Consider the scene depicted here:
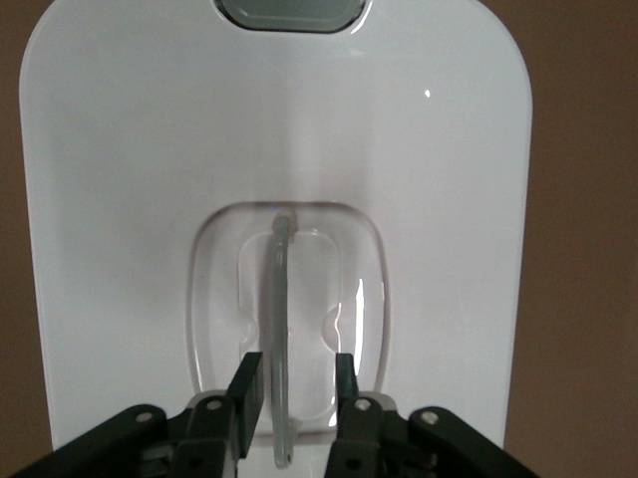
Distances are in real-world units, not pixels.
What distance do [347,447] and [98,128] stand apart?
0.159 metres

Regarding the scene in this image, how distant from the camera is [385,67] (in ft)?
0.556

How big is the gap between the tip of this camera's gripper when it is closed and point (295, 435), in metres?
0.054

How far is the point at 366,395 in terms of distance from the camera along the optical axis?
126mm

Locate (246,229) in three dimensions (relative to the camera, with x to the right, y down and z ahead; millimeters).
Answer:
(-35, -6, 178)

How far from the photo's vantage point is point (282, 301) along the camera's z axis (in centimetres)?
18.3

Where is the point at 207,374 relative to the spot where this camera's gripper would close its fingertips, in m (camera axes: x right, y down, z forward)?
(-0.046, 0.003, 0.025)

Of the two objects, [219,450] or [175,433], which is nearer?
[219,450]

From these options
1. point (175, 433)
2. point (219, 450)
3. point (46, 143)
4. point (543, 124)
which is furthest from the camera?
point (543, 124)

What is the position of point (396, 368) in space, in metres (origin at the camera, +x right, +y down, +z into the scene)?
(0.038, 0.064, 0.196)

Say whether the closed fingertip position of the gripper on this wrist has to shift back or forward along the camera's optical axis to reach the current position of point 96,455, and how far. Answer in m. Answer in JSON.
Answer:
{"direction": "back", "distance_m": 0.070}

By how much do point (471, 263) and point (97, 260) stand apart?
0.175 m

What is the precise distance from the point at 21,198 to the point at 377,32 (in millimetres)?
173

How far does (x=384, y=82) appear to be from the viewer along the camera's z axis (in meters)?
0.170

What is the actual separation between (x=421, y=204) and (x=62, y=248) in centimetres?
16.5

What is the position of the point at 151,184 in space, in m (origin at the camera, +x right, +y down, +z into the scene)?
(-0.076, -0.026, 0.171)

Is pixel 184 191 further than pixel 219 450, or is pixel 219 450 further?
pixel 184 191

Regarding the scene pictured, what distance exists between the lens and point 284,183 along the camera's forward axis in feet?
0.574

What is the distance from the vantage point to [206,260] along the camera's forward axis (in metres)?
0.180

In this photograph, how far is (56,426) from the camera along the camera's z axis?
186 mm

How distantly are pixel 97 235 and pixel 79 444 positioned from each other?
0.100m

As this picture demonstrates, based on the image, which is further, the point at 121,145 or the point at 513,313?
the point at 513,313

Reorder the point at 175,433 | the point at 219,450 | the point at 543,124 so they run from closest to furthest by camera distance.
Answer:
the point at 219,450, the point at 175,433, the point at 543,124

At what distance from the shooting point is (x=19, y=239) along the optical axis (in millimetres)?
172

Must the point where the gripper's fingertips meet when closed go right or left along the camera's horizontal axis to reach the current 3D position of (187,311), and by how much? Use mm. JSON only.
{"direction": "left", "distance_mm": 53}

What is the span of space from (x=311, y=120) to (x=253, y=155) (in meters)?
0.030

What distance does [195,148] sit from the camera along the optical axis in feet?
0.555
